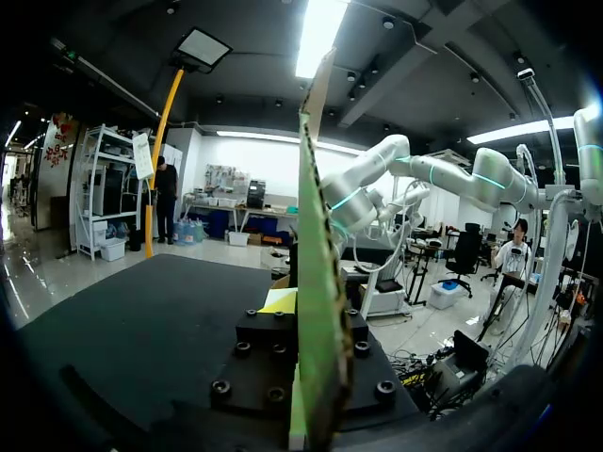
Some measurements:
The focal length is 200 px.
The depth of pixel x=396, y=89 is nine feet.
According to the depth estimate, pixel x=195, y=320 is one foot from the camera.
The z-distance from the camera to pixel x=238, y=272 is two feet.
